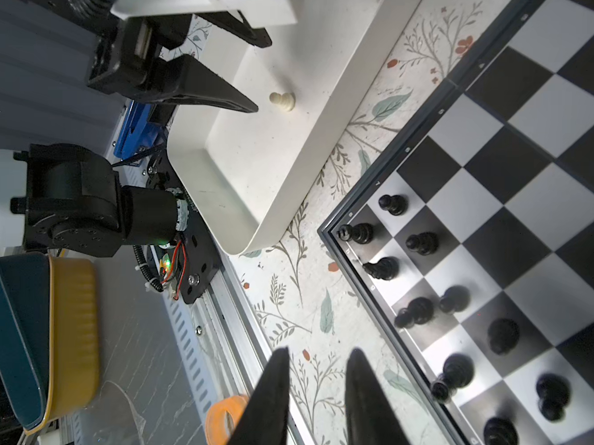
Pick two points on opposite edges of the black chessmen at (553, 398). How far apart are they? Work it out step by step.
Real span ~ 1.9 cm
Edge pixels: (550, 374), (557, 421)
Apparent span = sqrt((557 - 550)**2 + (421 - 374)**2) = 48 px
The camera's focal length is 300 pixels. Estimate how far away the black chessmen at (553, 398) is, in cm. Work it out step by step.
Distance = focal length * real span / apparent span = 300 * 1.9 / 48 = 11.9 cm
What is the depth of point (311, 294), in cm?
24.2
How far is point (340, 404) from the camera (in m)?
0.216
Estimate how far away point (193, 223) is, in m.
0.347
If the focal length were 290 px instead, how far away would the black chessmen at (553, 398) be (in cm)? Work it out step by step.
Distance = focal length * real span / apparent span = 290 * 1.9 / 48 = 11.5 cm
